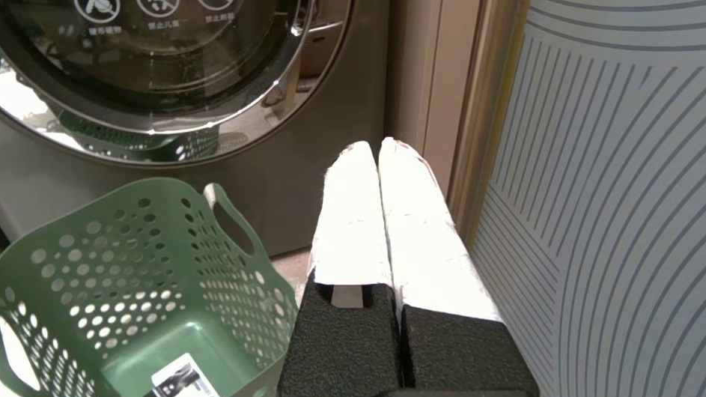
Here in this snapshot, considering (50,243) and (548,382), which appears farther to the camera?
(50,243)

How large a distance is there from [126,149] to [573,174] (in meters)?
0.601

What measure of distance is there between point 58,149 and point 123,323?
0.302 m

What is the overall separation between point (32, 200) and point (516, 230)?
699 millimetres

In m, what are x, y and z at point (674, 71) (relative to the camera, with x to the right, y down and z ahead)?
(0.185, -0.073, 0.282)

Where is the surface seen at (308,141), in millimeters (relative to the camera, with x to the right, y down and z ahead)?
(-78, -97, 818)

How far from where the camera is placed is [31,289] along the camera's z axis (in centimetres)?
63.8

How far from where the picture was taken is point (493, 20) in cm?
31.5

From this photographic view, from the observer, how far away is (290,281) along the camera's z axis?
0.930 meters

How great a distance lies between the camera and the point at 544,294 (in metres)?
0.461

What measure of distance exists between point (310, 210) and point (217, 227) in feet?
0.937

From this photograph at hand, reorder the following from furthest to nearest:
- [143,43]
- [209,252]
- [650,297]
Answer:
[209,252], [143,43], [650,297]

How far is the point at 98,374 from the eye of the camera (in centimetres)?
76.7

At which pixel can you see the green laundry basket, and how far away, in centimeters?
(80, 256), 68.9 centimeters

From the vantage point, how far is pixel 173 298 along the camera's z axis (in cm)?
83.7

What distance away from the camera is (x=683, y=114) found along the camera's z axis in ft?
0.937

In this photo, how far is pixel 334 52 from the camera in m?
0.718

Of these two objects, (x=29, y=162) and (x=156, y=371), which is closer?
(x=29, y=162)
